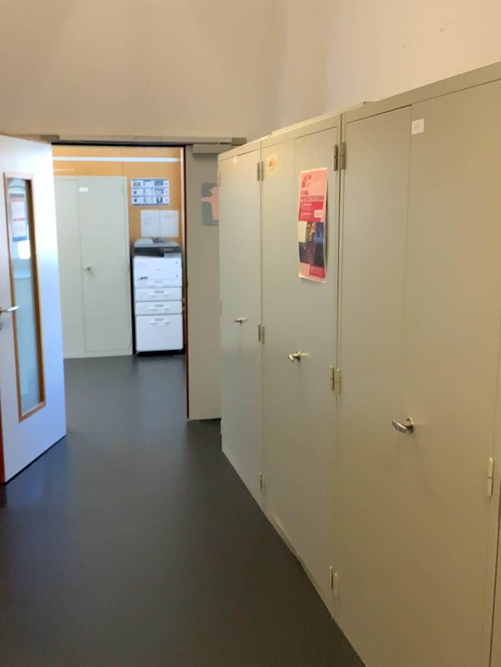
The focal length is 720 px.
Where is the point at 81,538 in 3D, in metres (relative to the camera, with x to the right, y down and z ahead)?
(-0.81, 0.98, 3.42)

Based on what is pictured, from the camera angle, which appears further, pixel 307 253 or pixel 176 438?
pixel 176 438

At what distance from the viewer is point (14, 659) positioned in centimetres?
252

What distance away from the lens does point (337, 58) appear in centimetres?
448

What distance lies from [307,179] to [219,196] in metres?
1.48

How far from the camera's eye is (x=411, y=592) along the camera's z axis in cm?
215

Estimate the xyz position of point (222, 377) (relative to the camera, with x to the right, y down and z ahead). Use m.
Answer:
(-0.18, 0.28, 4.59)

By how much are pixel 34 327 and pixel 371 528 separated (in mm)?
2871

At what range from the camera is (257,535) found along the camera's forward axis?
11.4 feet

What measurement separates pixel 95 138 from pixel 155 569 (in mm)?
2928

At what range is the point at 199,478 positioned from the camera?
4218mm

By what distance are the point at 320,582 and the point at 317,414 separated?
2.28ft

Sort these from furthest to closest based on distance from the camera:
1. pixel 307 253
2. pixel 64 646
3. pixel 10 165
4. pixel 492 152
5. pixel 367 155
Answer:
pixel 10 165
pixel 307 253
pixel 64 646
pixel 367 155
pixel 492 152

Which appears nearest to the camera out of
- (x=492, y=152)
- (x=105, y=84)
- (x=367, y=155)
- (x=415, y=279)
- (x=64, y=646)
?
(x=492, y=152)

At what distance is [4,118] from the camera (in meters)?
4.66

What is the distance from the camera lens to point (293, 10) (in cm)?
485

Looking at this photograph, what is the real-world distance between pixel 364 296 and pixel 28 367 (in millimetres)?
2796

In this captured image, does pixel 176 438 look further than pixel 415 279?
Yes

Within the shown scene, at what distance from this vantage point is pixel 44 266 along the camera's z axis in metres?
4.55

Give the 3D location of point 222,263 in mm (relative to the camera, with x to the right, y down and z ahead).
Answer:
(-166, -427, 4350)

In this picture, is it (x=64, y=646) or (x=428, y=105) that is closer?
(x=428, y=105)

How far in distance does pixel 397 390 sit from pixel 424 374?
18 centimetres

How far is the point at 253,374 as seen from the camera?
3.98 meters
